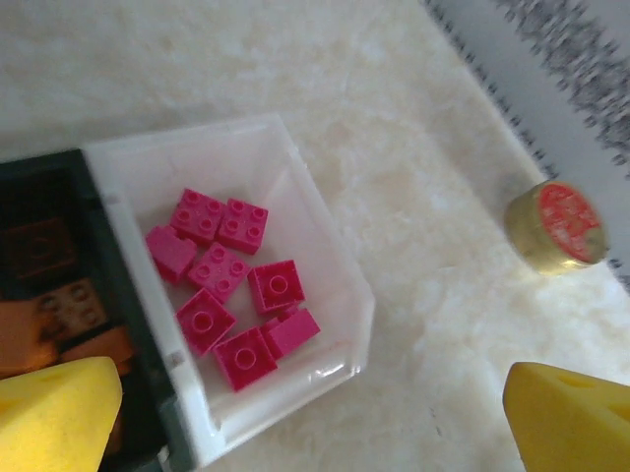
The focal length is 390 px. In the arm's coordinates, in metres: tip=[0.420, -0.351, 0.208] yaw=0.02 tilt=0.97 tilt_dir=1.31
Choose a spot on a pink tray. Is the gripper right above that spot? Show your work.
Pink tray: pixel (286, 394)
Where the gripper would land: (211, 406)
Error right in the picture ≈ 0.044 m
Error up in the picture ≈ 0.008 m
Picture right, in the arm's axes = (cos(yaw), sin(yaw)) = (cos(0.02), sin(0.02)) = (1.000, 0.020)
Picture up, in the arm's axes = (-sin(yaw), cos(yaw)) = (-0.020, 1.000)
Move = error right × picture right + error up × picture up = 0.044 × (1.000, 0.020) + 0.008 × (-0.020, 1.000) = (0.044, 0.009) m
Goal = tip + move = (0.420, -0.351) + (0.044, 0.009) = (0.464, -0.342) m
Length of the move = √(0.044² + 0.009²) = 0.045 m
Lined up (within 0.02 m)? 0.045 ≥ 0.02, so no
